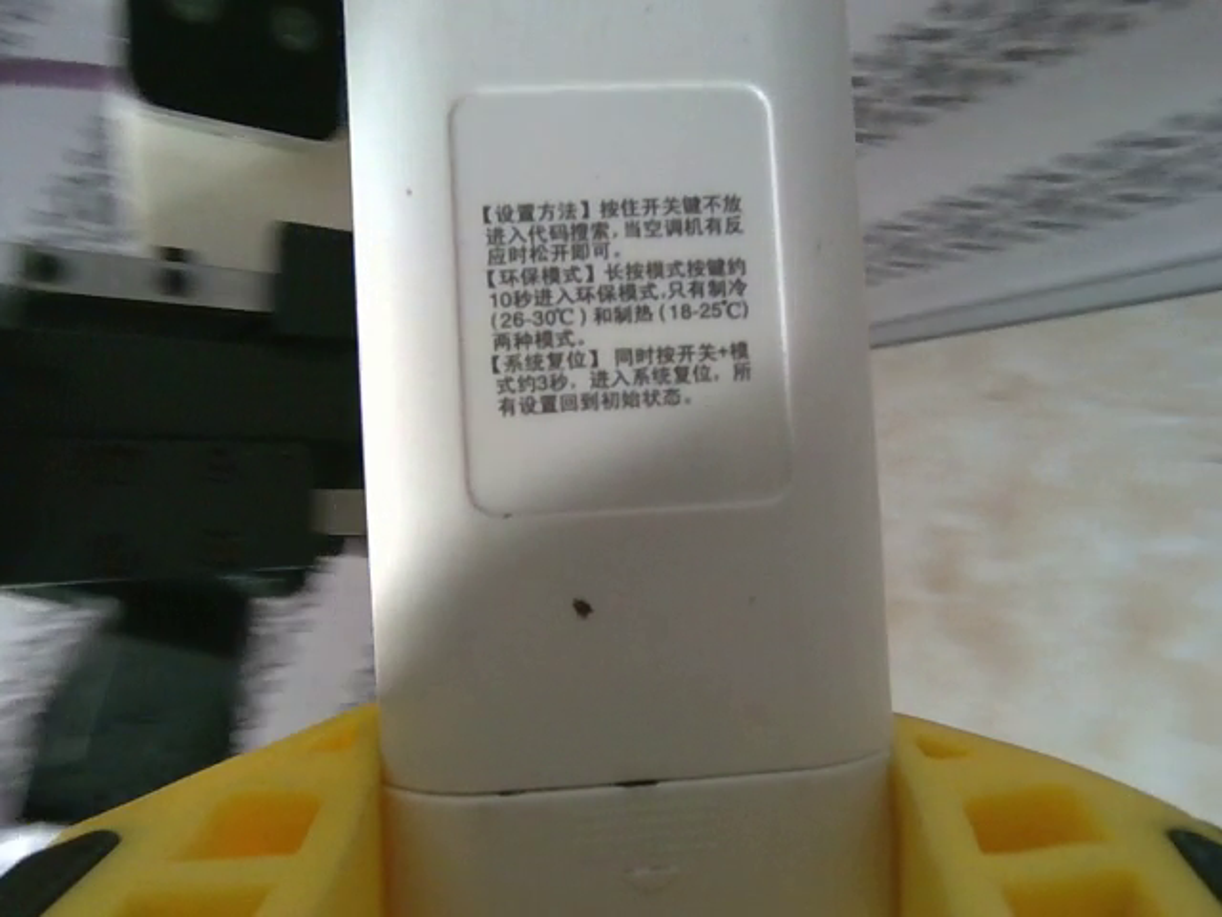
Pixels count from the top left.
Operator: is the printed label located at <621, 285> thinner than 0.5 inches across
True or false?
Robot: false
Operator: I want to know how far the printed label located at <621, 285> is from the camera.
Robot: Looks like 3.1 inches.
